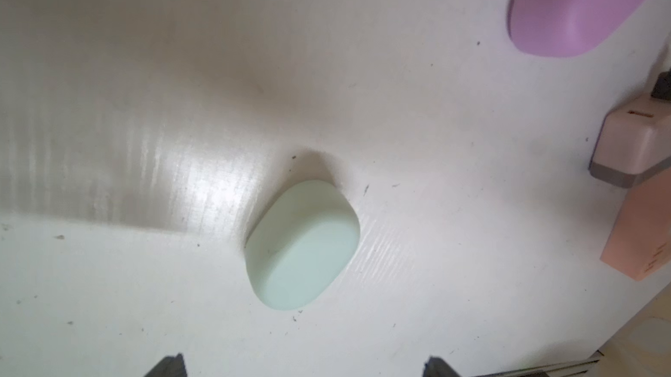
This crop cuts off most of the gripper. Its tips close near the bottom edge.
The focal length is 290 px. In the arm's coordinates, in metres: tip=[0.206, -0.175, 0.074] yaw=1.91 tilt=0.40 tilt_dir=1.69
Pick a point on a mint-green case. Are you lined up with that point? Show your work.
Mint-green case: pixel (303, 246)
Going straight down, the gripper lands at: (270, 289)
Gap right in the image ≈ 0.015 m
Gap up in the image ≈ 0.018 m
Image right, in the arm's axes = (cos(yaw), sin(yaw)) = (cos(1.91), sin(1.91)) = (-0.333, 0.943)
Image up, in the arm's axes = (-sin(yaw), cos(yaw)) = (-0.943, -0.333)
Move = gap right * image right + gap up * image up = 0.015 * (-0.333, 0.943) + 0.018 * (-0.943, -0.333) = (-0.022, 0.008) m
New position = tip + move = (0.206, -0.175) + (-0.022, 0.008) = (0.184, -0.167) m
Distance to move = sqrt((-0.022)^2 + 0.008^2) = 0.023 m
Lined up (within 0.02 m)? 0.023 >= 0.02, so no
